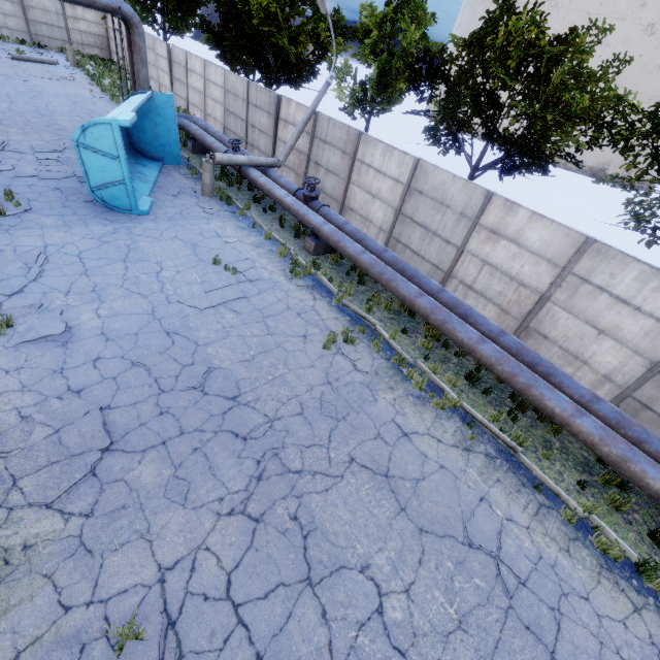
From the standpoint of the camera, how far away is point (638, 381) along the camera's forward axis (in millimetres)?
8180

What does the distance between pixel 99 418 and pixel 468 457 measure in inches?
277

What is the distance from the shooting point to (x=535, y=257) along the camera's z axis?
30.3 feet

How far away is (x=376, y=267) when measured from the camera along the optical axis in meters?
9.88

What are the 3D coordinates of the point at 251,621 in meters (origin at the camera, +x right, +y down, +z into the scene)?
(-1.00, 3.69, 4.18)

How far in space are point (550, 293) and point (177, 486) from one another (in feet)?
32.8

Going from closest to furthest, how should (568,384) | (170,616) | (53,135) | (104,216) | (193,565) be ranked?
(170,616) → (193,565) → (568,384) → (104,216) → (53,135)

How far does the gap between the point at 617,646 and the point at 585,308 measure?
22.7 ft

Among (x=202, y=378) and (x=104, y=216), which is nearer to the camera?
(x=202, y=378)

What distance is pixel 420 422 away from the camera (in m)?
7.30

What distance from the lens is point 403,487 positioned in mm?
6047

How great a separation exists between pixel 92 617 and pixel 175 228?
10.3 m

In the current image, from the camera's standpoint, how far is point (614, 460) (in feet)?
21.1

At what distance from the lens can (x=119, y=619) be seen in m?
3.92

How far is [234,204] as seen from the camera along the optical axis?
13.9 metres

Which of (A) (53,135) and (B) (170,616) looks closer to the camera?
(B) (170,616)

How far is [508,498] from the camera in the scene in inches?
251

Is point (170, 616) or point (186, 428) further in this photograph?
point (186, 428)

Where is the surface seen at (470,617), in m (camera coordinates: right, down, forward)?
(2.03, 4.15, 4.77)

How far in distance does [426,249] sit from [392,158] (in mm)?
3495

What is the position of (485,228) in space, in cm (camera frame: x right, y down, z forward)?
(474, -310, 1009)

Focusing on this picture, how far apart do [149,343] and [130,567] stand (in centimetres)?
423

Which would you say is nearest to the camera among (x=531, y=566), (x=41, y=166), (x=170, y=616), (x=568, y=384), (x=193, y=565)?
(x=170, y=616)
